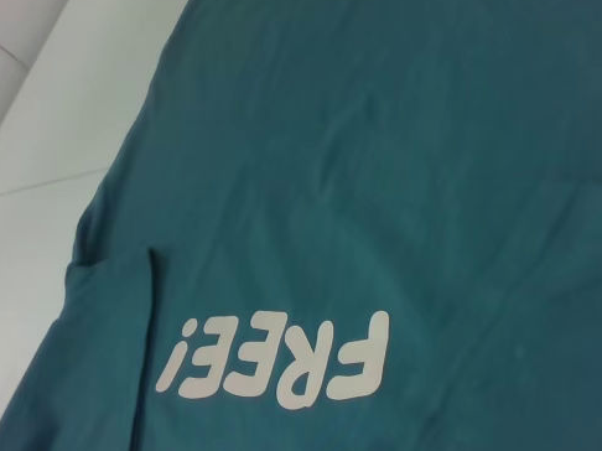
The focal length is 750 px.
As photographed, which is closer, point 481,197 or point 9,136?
point 481,197

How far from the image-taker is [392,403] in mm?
359

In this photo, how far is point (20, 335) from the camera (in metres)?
0.644

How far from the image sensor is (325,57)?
22.03 inches

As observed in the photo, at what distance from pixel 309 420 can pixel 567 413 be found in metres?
0.137

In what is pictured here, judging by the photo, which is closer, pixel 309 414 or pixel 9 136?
pixel 309 414

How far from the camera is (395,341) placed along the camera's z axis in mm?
377

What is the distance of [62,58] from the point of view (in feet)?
3.106

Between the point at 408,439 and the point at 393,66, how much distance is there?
25.9 centimetres

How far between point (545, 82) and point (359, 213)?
126 millimetres

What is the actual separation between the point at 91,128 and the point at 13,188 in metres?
0.124

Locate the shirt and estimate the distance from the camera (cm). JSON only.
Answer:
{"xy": [439, 129], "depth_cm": 44.0}

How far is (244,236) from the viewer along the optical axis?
50.7cm

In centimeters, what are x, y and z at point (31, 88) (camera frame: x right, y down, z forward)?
(-33.6, -17.1, 96.0)

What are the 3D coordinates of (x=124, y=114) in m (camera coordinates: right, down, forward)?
(-0.172, -0.108, 0.745)

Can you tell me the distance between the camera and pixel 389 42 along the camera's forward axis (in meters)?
0.517

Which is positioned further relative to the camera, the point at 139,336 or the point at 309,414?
the point at 139,336

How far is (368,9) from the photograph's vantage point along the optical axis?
556 mm
